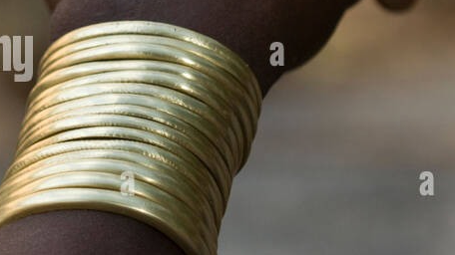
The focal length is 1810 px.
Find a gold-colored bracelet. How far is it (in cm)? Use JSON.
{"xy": [136, 134], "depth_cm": 45.0}
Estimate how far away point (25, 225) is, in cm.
43.9
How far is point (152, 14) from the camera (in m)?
0.481
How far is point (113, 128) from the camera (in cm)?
45.3
